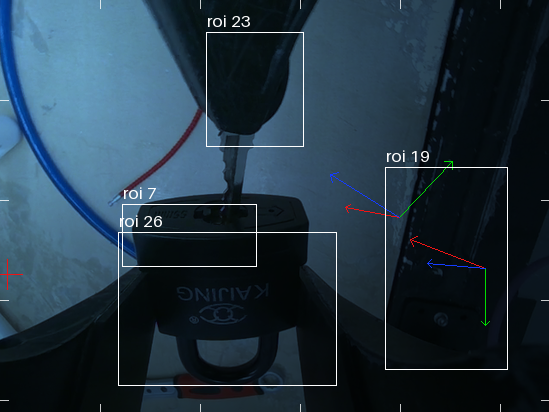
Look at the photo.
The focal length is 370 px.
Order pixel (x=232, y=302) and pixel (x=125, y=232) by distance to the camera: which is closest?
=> pixel (x=232, y=302)
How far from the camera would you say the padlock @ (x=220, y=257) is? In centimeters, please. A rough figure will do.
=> 11
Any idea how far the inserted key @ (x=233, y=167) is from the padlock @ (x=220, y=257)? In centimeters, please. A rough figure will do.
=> 3
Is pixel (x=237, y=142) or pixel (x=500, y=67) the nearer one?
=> pixel (x=237, y=142)
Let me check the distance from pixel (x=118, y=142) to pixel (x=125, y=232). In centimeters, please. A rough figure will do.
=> 10
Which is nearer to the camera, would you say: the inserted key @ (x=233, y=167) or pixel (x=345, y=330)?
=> pixel (x=345, y=330)
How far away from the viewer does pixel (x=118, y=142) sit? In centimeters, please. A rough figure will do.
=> 36
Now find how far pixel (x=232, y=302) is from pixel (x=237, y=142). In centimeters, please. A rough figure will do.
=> 5
